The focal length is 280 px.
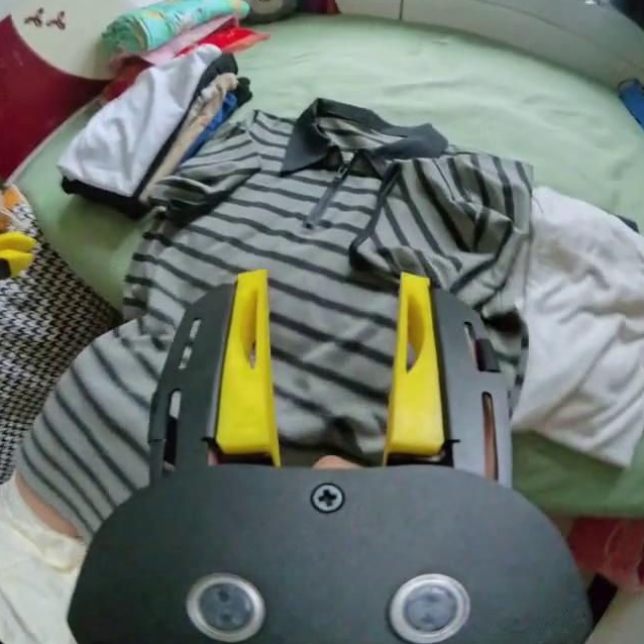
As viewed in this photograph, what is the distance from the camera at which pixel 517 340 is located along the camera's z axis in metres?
0.223

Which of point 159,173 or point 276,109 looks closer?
point 159,173

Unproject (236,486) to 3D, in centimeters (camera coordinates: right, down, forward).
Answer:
(-1.7, 3.3, 5.0)

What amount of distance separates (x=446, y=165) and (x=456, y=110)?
0.234 m

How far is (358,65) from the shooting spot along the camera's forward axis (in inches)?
21.87

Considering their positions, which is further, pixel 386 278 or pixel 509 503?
pixel 386 278

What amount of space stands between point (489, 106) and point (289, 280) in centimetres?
58.7

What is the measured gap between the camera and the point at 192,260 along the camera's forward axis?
0.349 metres

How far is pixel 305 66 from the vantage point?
1.884 ft

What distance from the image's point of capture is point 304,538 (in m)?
0.044

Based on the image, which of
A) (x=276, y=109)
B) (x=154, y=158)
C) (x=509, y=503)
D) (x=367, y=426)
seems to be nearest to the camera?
(x=509, y=503)

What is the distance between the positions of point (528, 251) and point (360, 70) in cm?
65.0

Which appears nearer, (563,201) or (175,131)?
(563,201)

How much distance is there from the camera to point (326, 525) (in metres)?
0.045

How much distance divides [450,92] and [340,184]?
42.9 cm

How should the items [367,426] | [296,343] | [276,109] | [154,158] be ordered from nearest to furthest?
[367,426] → [296,343] → [154,158] → [276,109]

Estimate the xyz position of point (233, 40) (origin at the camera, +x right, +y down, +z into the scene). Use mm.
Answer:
(-360, -1029, 693)

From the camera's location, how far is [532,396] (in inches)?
8.11

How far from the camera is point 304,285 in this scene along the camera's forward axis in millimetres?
309

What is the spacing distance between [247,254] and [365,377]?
0.665 feet

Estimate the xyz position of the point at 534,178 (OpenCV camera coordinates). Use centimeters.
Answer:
(33.7, -21.8, 32.8)

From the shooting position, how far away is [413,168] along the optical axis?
0.339 meters

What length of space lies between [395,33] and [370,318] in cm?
123.2
